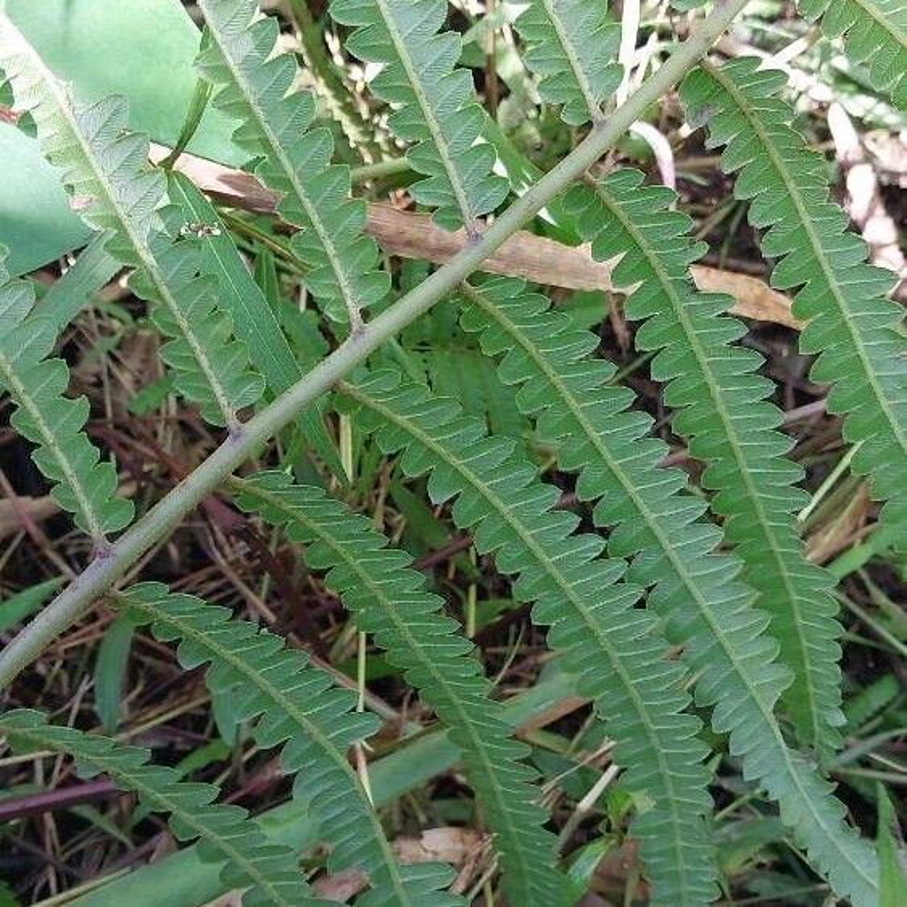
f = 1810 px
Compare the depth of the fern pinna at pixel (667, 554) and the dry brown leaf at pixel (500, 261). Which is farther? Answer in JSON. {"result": "dry brown leaf"}
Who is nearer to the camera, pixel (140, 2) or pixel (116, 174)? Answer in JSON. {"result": "pixel (116, 174)"}
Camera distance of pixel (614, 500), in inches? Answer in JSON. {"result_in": 14.6}
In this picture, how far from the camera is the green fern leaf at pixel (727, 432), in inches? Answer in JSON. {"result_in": 14.6}
